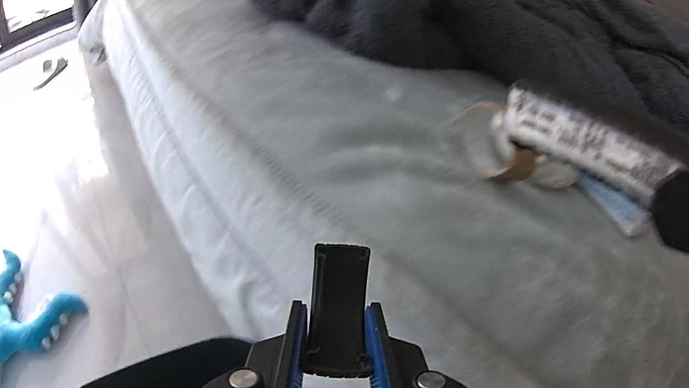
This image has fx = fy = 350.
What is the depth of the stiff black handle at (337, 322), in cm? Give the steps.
Actual size ~ 4.4 cm
Edges: (335, 378), (340, 244)
Apparent size = sqrt((340 - 335)**2 + (378 - 244)**2) = 134 px
Distance from the camera = focal length * actual size / apparent size = 350 * 4.4 / 134 = 11.5 cm
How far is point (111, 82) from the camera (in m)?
1.011
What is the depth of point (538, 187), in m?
0.198
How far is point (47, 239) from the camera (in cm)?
59.7
